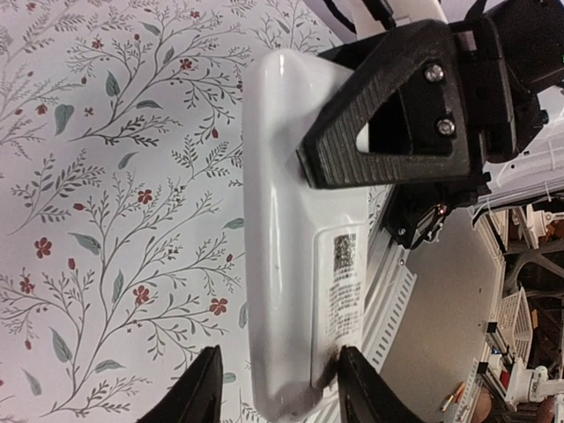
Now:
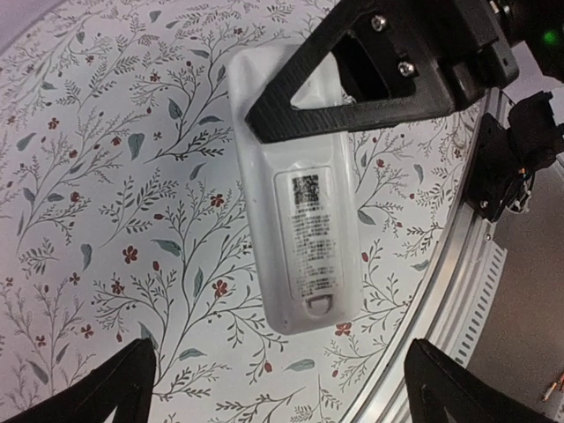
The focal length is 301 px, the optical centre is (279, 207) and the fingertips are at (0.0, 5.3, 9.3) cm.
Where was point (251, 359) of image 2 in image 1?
[172, 373]
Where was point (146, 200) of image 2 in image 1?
[67, 185]
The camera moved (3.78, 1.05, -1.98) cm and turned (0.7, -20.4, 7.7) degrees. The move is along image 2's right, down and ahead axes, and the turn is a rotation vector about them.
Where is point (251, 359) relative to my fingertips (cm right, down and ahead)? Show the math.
In image 1: (172, 373)
Lens distortion: too large to triangulate
Depth ~ 26.4 cm
Right of the camera ~ -2.7 cm
Down from the camera ~ 14.7 cm
Offset = (right, down, depth) - fingertips = (-2.7, 14.7, 26.4) - (0.0, 5.3, 9.3) = (-2.7, 9.4, 17.1) cm
Between the fingers? no
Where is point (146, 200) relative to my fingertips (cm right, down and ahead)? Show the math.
In image 1: (67, 185)
Lens distortion: too large to triangulate
Depth ~ 28.9 cm
Right of the camera ~ -13.7 cm
Down from the camera ~ -0.7 cm
Offset = (right, down, depth) - fingertips = (-13.7, -0.7, 28.9) - (0.0, 5.3, 9.3) = (-13.7, -6.0, 19.6) cm
Between the fingers? no
